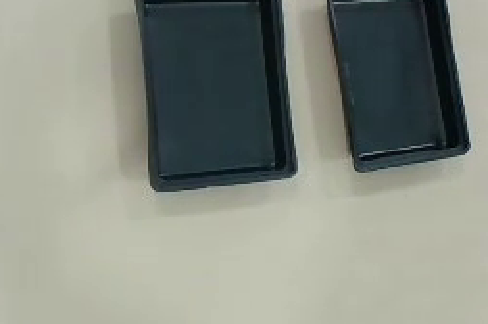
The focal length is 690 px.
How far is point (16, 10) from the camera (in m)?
0.585
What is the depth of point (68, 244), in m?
0.612
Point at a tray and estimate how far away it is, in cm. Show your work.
Location: (214, 33)
Opposite edges: (146, 87), (284, 77)
Span in the image = √((284 − 146)² + (87 − 77)²) = 138 px
Actual span ≈ 13.1 cm
Distance from the camera = focal length × actual span ÷ span in the image = 690 × 13.1 ÷ 138 = 65.5 cm
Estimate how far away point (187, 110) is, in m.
0.641
